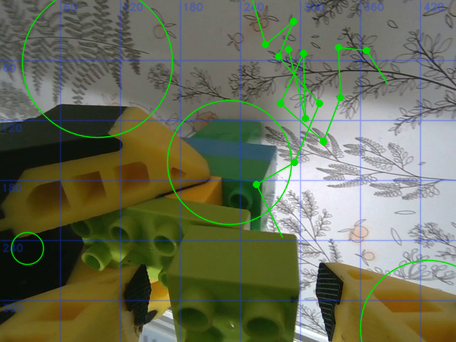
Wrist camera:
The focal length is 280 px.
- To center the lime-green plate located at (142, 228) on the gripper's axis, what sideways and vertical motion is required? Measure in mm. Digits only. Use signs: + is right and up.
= [-30, 16]
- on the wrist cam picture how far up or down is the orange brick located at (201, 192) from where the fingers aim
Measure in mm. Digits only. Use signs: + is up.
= 23
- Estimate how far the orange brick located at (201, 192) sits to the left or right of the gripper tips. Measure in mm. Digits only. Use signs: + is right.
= -11
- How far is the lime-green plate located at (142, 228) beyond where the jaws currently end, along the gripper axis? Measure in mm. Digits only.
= 5
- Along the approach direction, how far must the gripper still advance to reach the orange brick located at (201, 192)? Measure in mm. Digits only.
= 16
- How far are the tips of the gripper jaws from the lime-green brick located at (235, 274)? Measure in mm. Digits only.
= 32
